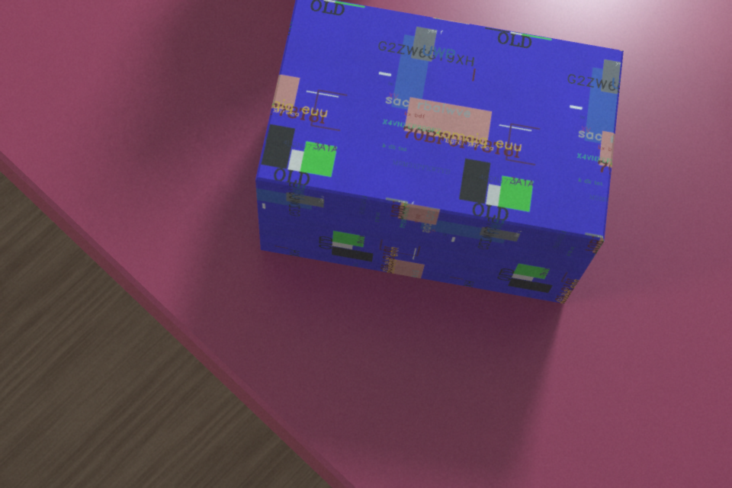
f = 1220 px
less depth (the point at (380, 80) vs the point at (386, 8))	the point at (380, 80)
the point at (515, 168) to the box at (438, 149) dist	28 millimeters
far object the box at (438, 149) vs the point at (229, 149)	the point at (229, 149)
